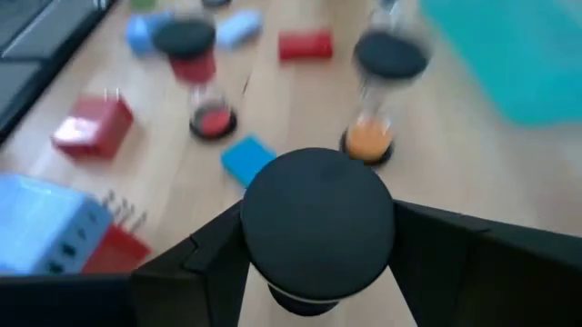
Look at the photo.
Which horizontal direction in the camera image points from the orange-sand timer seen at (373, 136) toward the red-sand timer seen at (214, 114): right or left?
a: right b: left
b
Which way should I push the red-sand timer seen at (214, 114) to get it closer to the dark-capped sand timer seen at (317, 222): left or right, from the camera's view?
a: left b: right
b
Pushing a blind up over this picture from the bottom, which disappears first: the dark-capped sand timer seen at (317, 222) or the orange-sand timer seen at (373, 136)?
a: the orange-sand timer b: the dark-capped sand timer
b
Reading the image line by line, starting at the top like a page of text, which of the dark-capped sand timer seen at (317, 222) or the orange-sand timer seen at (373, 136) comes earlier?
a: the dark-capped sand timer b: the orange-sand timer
b
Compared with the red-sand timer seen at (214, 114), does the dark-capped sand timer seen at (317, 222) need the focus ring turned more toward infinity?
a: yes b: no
b
